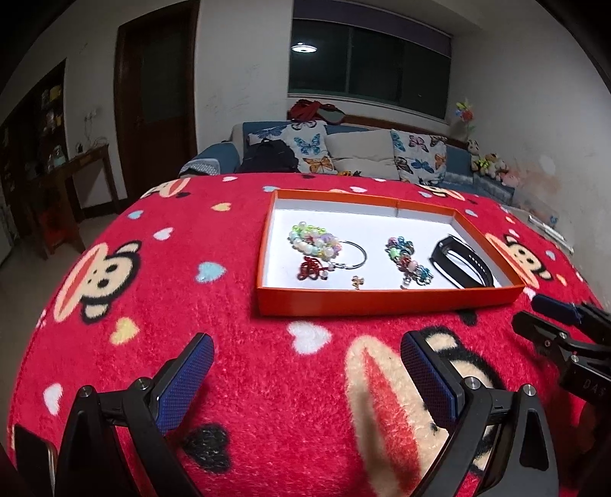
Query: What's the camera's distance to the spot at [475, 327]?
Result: about 17.7 cm
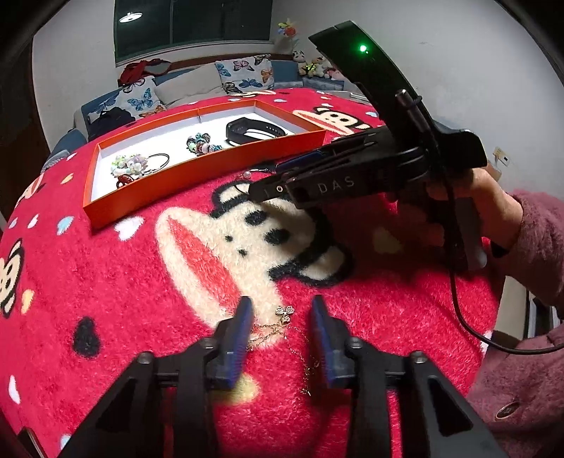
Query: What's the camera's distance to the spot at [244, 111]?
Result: about 35.0 cm
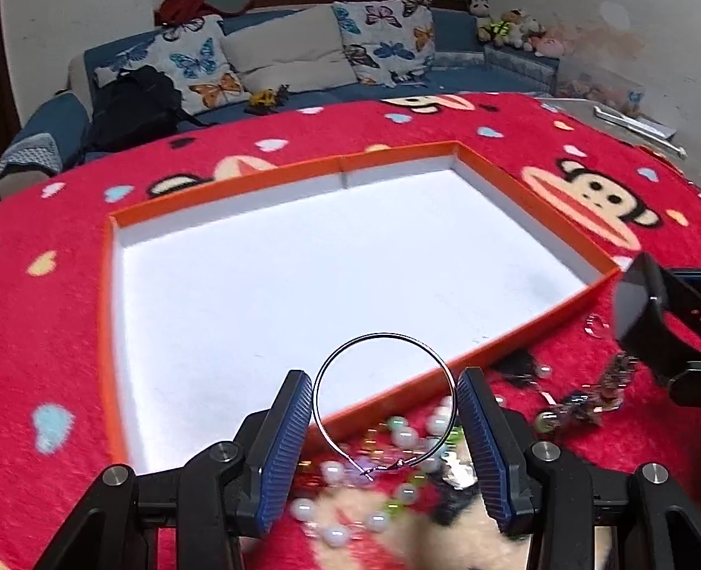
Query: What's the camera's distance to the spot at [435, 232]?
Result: about 27.2 cm
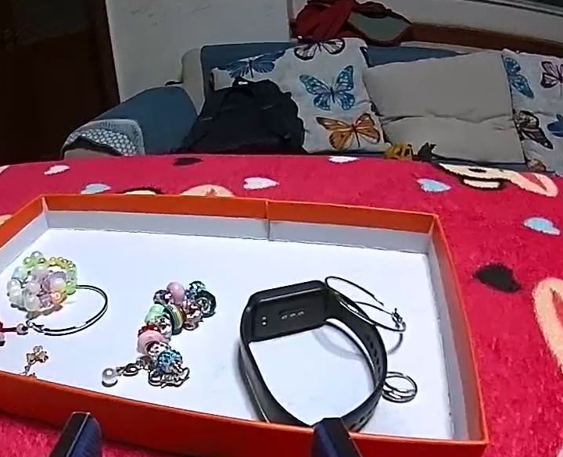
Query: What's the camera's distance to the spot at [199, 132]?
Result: about 156.7 cm
